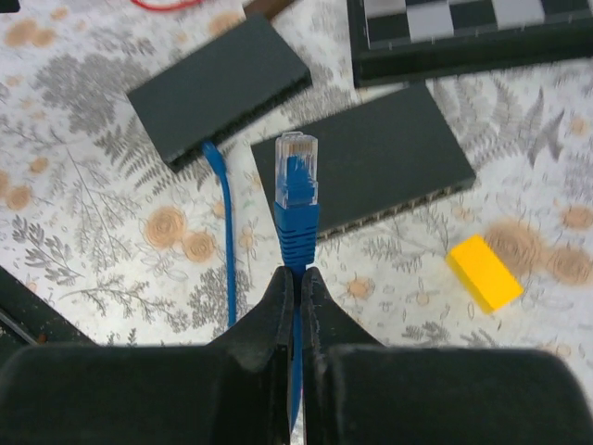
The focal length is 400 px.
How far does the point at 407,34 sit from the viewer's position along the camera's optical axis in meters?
0.344

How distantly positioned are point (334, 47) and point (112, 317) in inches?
12.89

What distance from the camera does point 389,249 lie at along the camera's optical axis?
31.8 centimetres

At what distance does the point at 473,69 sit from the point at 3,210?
0.478 metres

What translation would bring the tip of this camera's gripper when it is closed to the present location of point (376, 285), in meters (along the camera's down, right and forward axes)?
(0.029, 0.062, 0.161)

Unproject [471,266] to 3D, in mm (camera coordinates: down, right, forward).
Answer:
(31, 122, 278)

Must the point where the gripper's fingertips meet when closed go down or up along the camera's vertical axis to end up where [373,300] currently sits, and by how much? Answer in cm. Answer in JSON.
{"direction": "down", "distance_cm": 4.0}

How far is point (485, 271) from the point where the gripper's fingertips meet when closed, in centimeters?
18.1

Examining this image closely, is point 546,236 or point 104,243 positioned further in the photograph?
point 104,243

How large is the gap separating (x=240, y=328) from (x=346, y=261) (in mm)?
238

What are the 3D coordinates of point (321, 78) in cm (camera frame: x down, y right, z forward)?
(-14.0, 2.5, 39.0)

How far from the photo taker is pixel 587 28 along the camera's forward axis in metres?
0.317

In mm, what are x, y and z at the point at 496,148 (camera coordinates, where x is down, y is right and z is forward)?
(-61, 166, 331)

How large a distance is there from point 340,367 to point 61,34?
0.593m

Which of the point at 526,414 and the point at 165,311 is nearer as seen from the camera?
the point at 526,414

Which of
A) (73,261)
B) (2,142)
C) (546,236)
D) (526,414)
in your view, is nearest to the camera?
(526,414)

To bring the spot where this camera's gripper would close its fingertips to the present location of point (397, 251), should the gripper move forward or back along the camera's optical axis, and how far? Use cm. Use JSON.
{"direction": "forward", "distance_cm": 16.7}

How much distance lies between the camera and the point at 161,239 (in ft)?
1.186

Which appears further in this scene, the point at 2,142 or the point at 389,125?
the point at 2,142

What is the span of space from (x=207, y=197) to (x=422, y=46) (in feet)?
0.749

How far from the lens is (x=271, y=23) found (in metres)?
0.429

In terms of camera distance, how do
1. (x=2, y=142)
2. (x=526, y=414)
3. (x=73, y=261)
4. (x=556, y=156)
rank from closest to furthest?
1. (x=526, y=414)
2. (x=556, y=156)
3. (x=73, y=261)
4. (x=2, y=142)

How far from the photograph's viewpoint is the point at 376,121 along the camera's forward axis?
0.333m

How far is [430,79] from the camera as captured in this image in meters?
0.365

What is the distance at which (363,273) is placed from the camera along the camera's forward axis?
315 mm

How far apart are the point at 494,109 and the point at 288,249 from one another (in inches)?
11.53

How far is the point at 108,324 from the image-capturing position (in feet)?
1.122
